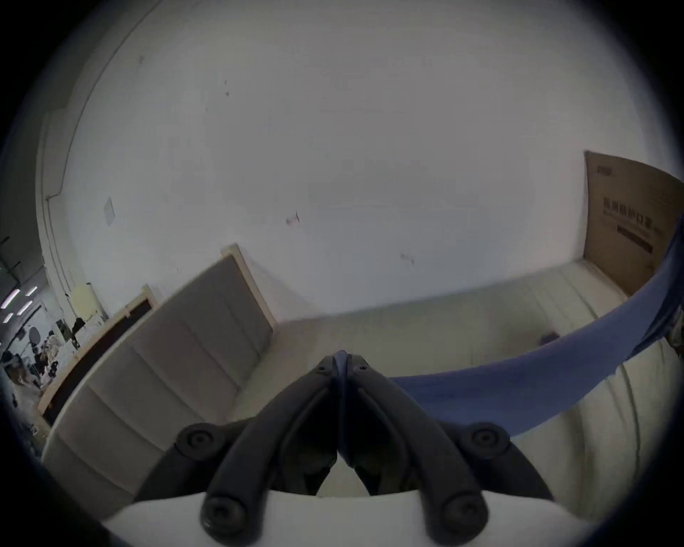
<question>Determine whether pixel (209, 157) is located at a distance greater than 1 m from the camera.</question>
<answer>No.</answer>
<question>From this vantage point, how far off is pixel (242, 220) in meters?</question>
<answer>0.650 m.</answer>
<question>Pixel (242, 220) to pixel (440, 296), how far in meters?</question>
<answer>0.752 m.</answer>
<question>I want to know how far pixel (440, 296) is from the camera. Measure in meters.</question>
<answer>0.659 m.</answer>
